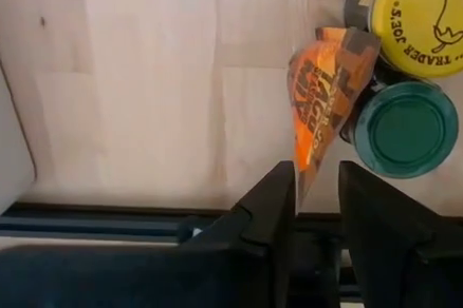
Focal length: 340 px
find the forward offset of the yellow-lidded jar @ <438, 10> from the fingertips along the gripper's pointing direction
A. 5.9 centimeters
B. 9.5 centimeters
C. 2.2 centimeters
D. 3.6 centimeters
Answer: D
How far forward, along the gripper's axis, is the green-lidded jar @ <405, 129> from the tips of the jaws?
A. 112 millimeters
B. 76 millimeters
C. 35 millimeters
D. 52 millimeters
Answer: C
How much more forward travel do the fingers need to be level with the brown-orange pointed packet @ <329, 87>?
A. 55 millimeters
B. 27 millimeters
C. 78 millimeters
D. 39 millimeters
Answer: A
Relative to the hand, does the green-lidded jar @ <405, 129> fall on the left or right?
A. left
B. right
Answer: B
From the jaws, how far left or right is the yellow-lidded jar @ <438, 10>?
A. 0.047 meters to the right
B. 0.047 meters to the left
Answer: A
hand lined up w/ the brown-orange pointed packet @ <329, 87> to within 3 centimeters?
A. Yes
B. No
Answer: A
